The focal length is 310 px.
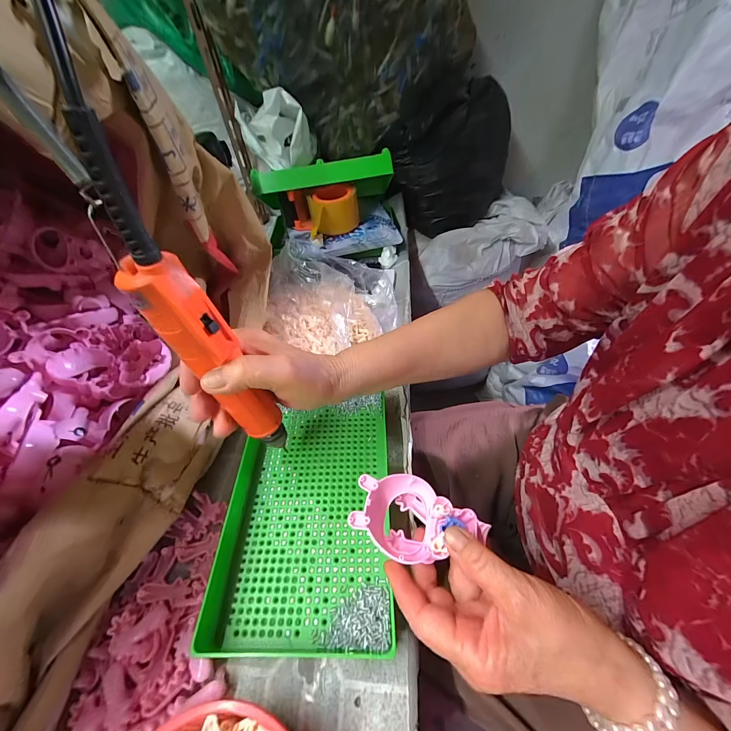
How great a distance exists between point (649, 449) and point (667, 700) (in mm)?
134

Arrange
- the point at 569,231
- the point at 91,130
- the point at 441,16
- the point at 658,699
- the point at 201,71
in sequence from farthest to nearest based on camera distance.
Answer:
1. the point at 569,231
2. the point at 201,71
3. the point at 441,16
4. the point at 658,699
5. the point at 91,130

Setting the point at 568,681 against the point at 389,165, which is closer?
the point at 568,681

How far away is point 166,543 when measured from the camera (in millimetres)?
294

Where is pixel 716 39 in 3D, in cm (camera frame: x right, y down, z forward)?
(54.9, -51.1, 48.7)

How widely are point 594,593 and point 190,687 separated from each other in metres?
0.316

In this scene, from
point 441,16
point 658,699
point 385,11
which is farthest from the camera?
point 441,16

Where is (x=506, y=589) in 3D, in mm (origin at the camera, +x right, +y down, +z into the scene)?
(84, 135, 187)

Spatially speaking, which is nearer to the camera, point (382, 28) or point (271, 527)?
point (271, 527)

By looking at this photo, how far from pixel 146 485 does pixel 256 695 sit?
0.189 metres

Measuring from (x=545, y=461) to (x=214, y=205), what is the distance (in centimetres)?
48.7

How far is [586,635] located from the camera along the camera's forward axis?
17.5 centimetres

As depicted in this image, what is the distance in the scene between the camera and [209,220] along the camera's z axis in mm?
402

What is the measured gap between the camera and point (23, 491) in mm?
264

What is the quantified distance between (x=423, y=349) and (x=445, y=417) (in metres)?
0.176

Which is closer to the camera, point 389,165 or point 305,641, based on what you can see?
point 305,641

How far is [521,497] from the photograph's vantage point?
0.357 m

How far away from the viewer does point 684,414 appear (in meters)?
0.191

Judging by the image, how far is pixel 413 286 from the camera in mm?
676

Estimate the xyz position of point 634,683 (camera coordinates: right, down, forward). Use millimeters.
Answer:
(145, 172, 168)

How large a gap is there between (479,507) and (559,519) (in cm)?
12.7

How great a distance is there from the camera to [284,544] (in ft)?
0.935

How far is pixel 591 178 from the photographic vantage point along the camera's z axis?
0.678 meters
